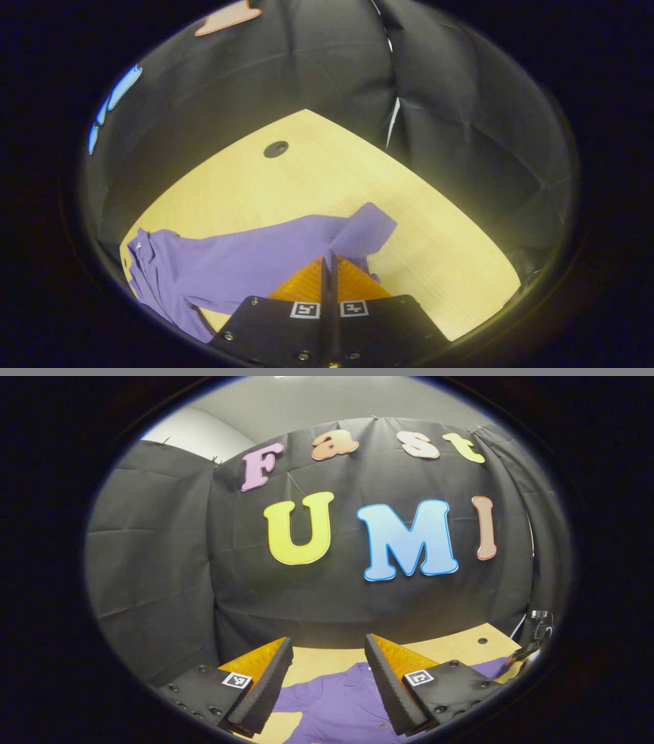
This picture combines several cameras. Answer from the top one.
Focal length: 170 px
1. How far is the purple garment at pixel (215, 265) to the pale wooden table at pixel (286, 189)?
17.1 cm.
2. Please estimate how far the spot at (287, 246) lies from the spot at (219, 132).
40.9 cm.
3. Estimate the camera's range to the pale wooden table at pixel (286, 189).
23.5 cm.
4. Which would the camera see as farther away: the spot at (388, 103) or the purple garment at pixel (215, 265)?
The spot at (388, 103).
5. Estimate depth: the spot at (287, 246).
17.4 cm.
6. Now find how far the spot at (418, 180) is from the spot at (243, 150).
36.8 cm.
